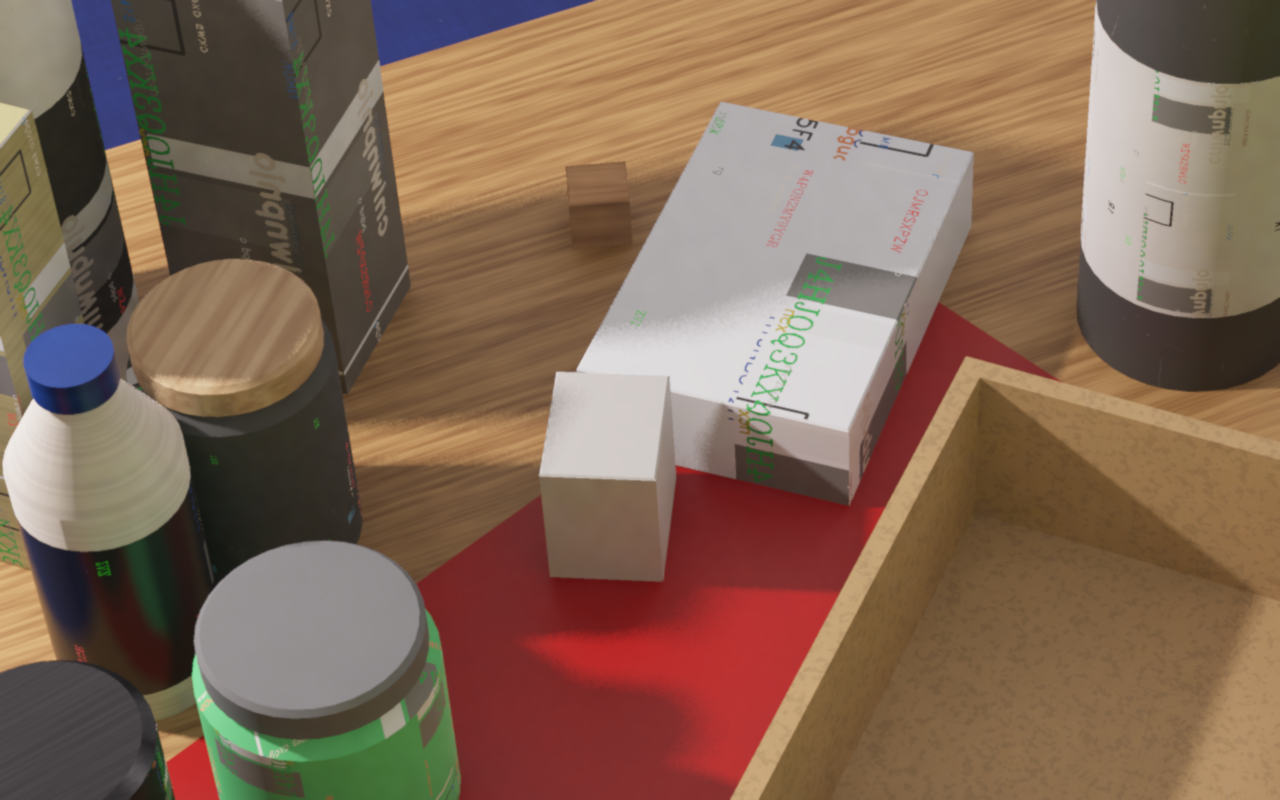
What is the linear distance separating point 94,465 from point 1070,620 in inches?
13.96

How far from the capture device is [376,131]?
1221 mm

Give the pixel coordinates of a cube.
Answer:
(599,205)

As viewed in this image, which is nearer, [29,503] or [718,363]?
[29,503]

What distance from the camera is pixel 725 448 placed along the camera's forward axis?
1.20 meters

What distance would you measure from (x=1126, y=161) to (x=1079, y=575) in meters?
0.15

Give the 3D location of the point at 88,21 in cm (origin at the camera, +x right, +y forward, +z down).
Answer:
(-42.1, 241.6, -28.9)

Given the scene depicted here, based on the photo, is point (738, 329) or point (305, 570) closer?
point (305, 570)

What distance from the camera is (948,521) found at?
1.15 metres

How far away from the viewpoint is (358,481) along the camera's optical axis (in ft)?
4.00

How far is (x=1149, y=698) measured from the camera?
1120 mm

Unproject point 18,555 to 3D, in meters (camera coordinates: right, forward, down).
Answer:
(-0.234, 1.191, 0.058)

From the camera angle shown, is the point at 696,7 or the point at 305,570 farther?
the point at 696,7

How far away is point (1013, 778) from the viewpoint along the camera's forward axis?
1099 millimetres

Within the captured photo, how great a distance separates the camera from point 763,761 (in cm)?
101.9

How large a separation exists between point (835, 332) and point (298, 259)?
8.11 inches

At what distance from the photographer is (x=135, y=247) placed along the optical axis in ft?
4.33

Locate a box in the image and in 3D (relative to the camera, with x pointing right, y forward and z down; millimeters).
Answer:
[789, 294], at (58, 1218, -41)

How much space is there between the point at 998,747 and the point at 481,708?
185 millimetres
